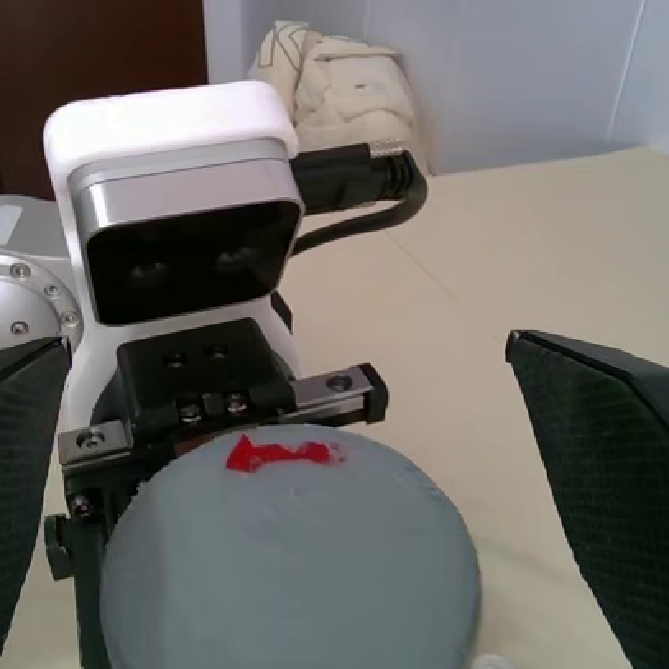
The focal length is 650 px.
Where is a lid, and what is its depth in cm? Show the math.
Pixel: (295, 543)
Edges: (102, 562), (477, 562)
Apparent size = 477 - 102 = 375 px
Real size ≈ 4.7 cm
Depth = focal length · real size / apparent size = 650 · 4.7 / 375 = 8.1 cm
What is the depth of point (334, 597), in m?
0.073
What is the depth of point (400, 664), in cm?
6.8
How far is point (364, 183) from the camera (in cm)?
15.1
